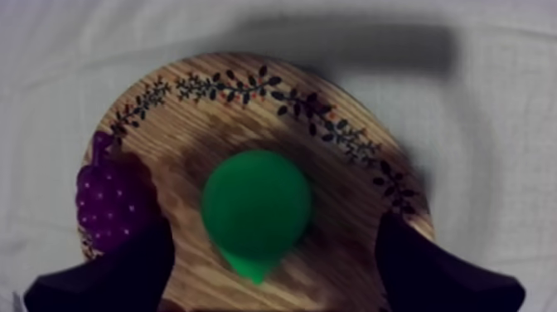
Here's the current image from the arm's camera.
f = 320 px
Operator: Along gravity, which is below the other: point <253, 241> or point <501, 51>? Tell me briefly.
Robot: Point <501, 51> is lower.
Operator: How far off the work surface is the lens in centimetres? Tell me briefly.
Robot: The camera is at 20.5 centimetres.
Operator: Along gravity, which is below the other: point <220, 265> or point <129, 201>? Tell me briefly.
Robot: It's point <220, 265>.
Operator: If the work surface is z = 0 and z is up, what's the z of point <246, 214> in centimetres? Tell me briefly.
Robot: It's 5.2 centimetres up.
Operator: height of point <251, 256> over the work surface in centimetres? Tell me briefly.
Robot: It's 4.7 centimetres up.
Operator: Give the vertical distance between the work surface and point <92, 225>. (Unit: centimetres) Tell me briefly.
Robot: Its height is 5.2 centimetres.
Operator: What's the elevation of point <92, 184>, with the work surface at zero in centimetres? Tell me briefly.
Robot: Its height is 5.2 centimetres.
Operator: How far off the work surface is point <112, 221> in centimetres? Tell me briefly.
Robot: Its height is 4.7 centimetres.
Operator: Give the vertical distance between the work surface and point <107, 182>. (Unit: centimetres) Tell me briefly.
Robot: Its height is 4.5 centimetres.
